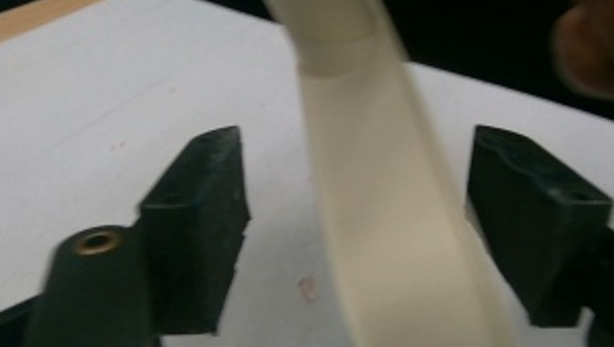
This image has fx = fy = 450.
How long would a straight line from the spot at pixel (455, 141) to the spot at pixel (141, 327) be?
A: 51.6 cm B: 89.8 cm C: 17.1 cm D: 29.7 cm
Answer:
D
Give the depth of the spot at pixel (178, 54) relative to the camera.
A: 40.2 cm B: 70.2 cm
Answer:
A
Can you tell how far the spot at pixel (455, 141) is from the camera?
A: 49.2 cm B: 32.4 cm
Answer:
B
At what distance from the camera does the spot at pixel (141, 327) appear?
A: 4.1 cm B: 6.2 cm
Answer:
B
